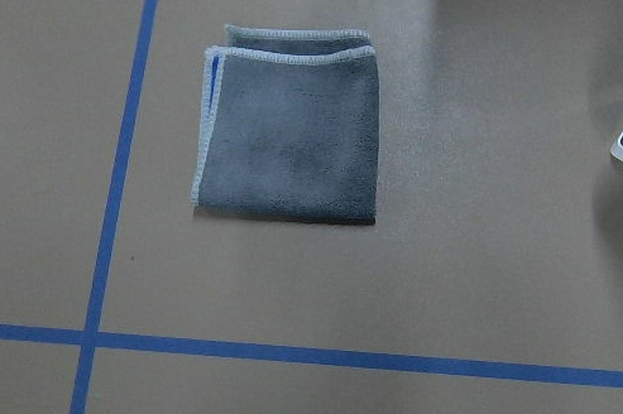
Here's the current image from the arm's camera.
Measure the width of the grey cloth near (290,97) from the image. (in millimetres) 126mm
